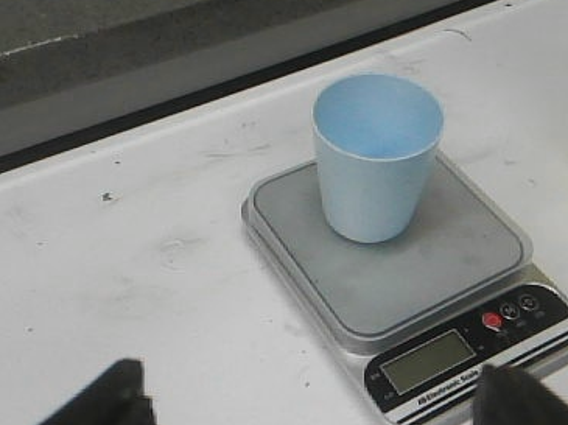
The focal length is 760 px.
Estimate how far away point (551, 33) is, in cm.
69.7
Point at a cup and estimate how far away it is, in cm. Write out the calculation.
Position in the image: (375, 120)
Endpoints: (378, 73), (378, 242)
Apparent size = 242 − 73 = 169 px
Real size ≈ 10.0 cm
Distance = focal length × real size / apparent size = 760 × 10.0 / 169 = 45.0 cm
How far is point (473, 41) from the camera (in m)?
0.69
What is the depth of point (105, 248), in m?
0.51
